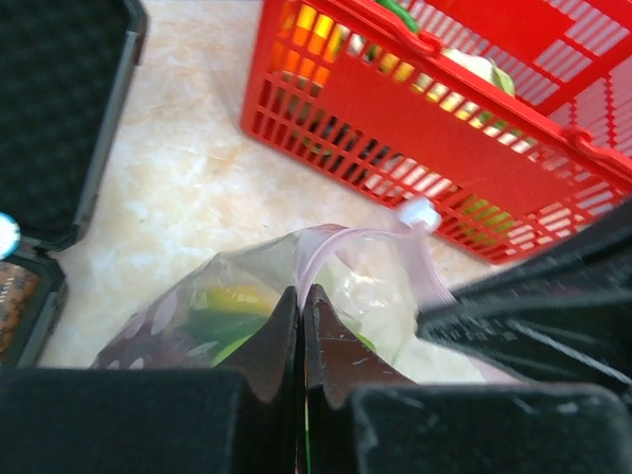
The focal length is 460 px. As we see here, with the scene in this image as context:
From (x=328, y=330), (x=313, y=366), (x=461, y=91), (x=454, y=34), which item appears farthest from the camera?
(x=454, y=34)

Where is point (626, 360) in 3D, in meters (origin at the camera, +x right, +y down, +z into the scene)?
(0.116, 0.046, 0.173)

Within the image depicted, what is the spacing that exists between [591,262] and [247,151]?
42.7 cm

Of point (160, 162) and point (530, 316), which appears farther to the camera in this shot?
point (160, 162)

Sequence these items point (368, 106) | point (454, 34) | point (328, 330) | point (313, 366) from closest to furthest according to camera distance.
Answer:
point (313, 366), point (328, 330), point (368, 106), point (454, 34)

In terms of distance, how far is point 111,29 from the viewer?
34.4 cm

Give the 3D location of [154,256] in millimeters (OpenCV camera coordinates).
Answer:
(-159, 19, 446)

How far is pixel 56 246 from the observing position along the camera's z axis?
36.2cm

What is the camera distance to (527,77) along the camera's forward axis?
0.656 m

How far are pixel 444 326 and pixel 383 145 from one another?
0.314 m

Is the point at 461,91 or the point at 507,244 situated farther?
the point at 507,244

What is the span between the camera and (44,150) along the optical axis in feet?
1.178

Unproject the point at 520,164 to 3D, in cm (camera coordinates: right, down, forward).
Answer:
(19.1, -6.8, 43.1)

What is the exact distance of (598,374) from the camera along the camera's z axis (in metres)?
0.179

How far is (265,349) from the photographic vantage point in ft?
0.300

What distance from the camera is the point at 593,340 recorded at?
6.93 inches

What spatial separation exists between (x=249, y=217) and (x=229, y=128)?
11.8 centimetres

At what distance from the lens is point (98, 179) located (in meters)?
0.370

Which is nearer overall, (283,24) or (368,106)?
(283,24)

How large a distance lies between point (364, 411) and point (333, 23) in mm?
377

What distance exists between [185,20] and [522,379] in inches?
22.95

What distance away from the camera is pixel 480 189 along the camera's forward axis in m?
0.480

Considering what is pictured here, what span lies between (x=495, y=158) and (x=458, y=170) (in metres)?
0.041
